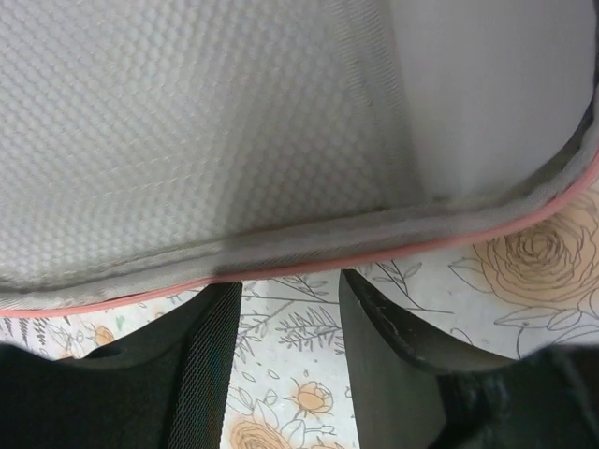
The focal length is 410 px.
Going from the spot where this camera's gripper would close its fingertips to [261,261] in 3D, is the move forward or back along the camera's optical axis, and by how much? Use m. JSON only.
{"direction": "back", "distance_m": 0.031}

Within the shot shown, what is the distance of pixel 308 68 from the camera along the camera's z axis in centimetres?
10.7

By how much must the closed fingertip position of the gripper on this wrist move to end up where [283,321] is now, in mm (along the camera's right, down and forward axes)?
(-4, 23, 31)

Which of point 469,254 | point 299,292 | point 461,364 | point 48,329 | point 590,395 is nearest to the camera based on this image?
point 590,395

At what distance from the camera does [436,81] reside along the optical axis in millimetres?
118

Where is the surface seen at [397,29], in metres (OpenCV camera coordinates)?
(0.027, -0.054, 0.113)

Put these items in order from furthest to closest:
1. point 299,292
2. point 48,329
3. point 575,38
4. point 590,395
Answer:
point 48,329 > point 299,292 > point 575,38 > point 590,395

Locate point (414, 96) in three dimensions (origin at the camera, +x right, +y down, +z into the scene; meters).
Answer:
(0.033, -0.037, 0.117)

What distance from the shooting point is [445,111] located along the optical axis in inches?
4.71

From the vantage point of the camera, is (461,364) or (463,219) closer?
(461,364)

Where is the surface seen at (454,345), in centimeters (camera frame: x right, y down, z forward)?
(3.1, 2.4, 8.1)

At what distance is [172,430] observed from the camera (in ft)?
0.226

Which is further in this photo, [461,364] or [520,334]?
[520,334]

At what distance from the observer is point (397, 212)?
11.7 centimetres

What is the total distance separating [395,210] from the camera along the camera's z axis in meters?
0.117

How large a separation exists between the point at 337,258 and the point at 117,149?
7.0 centimetres

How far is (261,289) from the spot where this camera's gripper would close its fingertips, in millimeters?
35

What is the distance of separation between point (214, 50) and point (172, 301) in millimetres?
140

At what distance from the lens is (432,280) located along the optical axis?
0.145m

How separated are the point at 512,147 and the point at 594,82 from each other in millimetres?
24

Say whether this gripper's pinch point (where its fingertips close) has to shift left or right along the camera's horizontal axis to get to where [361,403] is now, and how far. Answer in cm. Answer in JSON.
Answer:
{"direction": "right", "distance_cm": 2.0}

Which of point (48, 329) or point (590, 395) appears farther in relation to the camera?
point (48, 329)

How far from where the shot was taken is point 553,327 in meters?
0.132

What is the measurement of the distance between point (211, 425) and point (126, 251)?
0.057 meters

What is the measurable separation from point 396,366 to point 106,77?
0.103 m

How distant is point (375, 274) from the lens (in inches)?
6.07

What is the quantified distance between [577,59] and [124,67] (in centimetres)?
12.0
